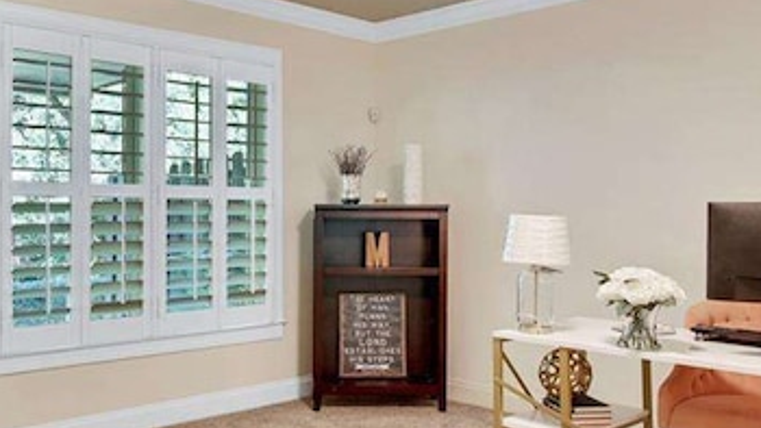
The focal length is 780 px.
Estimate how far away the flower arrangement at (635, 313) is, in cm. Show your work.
Endpoints: (596, 297), (685, 297)
Actual size ≈ 30.5 cm
Apparent size = 685 − 596 = 89 px
Depth = focal length × actual size ÷ apparent size = 780 × 30.5 ÷ 89 = 267.3 cm
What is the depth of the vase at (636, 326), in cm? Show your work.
Endpoints: (640, 306), (640, 350)
Actual size ≈ 15.1 cm
Apparent size = 350 − 306 = 44 px
Depth = focal length × actual size ÷ apparent size = 780 × 15.1 ÷ 44 = 267.7 cm
